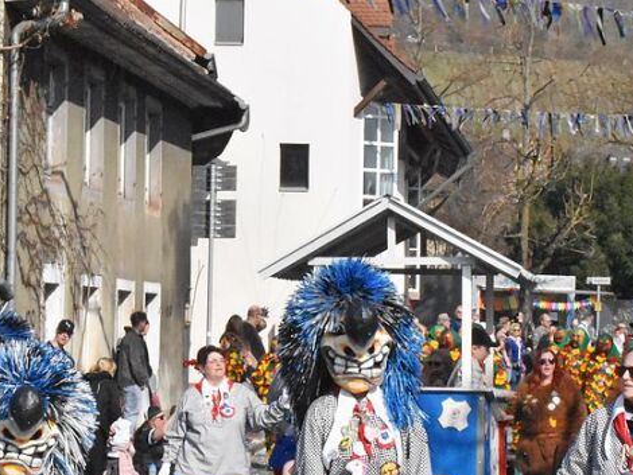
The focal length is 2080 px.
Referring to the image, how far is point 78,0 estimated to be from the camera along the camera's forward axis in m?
24.6

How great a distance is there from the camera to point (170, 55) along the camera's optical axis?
29523 mm

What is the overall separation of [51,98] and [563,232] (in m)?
39.4

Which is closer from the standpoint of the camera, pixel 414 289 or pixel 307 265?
pixel 307 265

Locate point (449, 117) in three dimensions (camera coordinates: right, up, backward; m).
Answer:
(3.11, 2.81, -49.44)

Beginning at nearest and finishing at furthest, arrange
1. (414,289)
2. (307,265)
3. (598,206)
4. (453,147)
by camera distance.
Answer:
(307,265) < (414,289) < (453,147) < (598,206)

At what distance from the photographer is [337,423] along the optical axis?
8648mm

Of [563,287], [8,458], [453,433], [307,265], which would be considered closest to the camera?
[8,458]

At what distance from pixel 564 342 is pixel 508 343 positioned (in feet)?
46.8

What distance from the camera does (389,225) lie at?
2098 centimetres

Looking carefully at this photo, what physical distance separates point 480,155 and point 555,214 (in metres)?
7.98

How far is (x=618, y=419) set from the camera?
8.83m

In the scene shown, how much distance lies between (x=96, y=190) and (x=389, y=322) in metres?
20.5

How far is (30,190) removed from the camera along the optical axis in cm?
2593

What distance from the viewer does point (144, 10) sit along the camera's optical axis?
36299mm

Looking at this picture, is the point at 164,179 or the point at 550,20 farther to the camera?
the point at 164,179

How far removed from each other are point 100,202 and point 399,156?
27698 millimetres

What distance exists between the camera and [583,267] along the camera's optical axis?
76872mm

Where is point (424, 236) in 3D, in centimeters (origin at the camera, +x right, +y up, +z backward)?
(112, 1, -2162)

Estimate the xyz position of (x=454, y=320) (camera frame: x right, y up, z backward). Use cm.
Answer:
(228, -138, -3458)

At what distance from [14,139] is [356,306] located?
1632 cm

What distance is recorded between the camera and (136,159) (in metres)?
32.0
